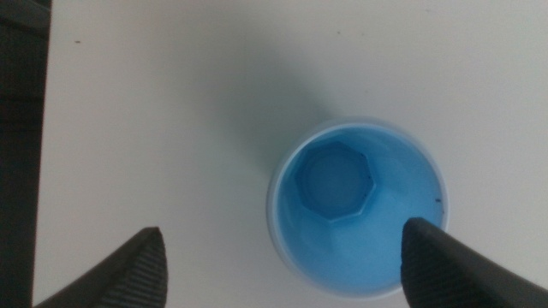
Operator: From this vantage point, how far off is the spot at (275, 138)?
Robot: That's 0.232 m.
Operator: the depth at the spot at (379, 56)?
Robot: Maybe 0.228 m.
Operator: For this image, determine the depth of the spot at (313, 171).
Robot: Somewhere near 0.218 m.
Operator: Please report the distance between the lens and the spot at (219, 109).
Robot: Close to 0.233 m.
Operator: Could you estimate how far the spot at (425, 142) is from the camera?
Robot: About 0.228 m from the camera.
Operator: What's the distance from my viewpoint to the spot at (45, 225)?
Robot: Its depth is about 0.238 m.
Operator: the depth at the spot at (175, 211)?
Robot: About 0.235 m.
